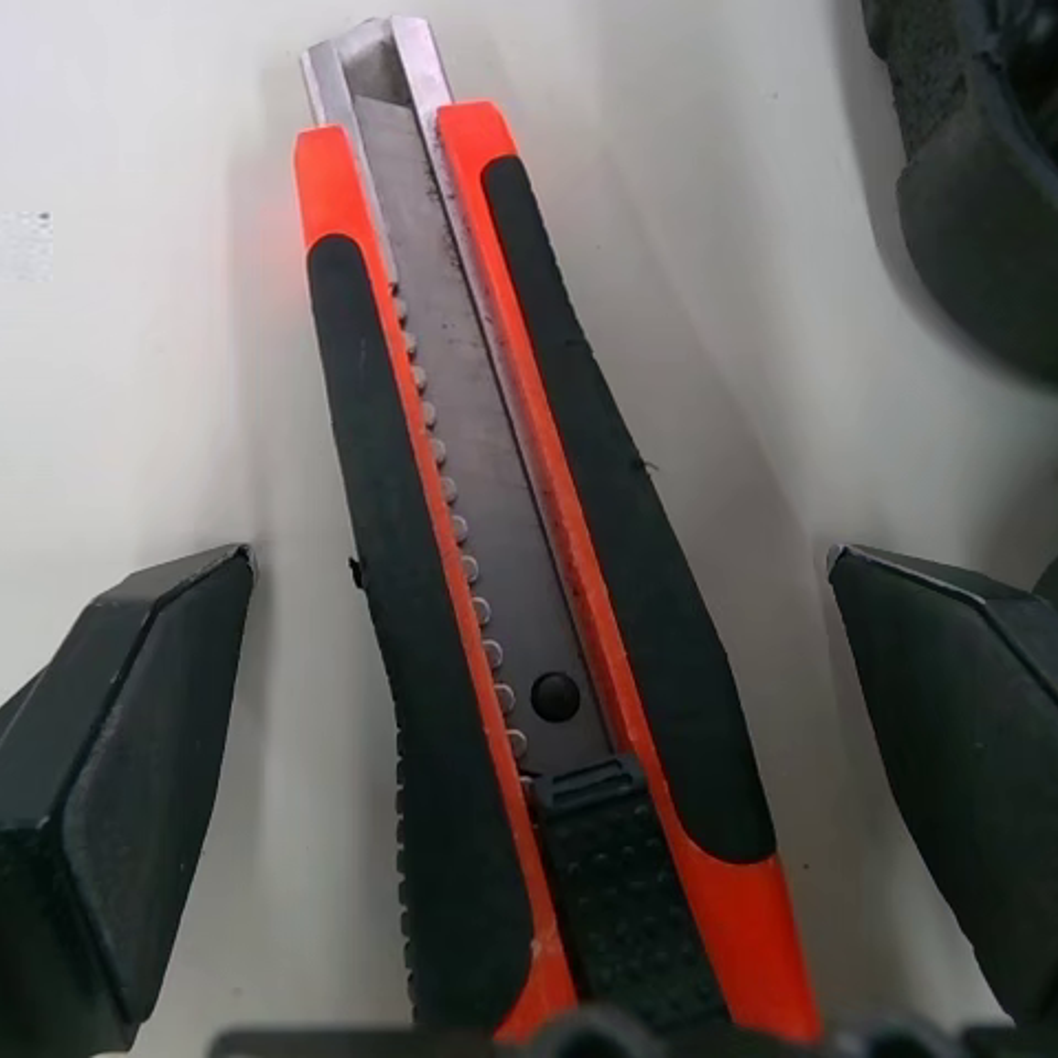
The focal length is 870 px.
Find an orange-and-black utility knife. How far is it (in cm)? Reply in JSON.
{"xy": [587, 836], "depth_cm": 7.6}
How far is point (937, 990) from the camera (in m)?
0.087
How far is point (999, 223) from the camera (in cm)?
9.3
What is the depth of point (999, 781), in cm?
7.0
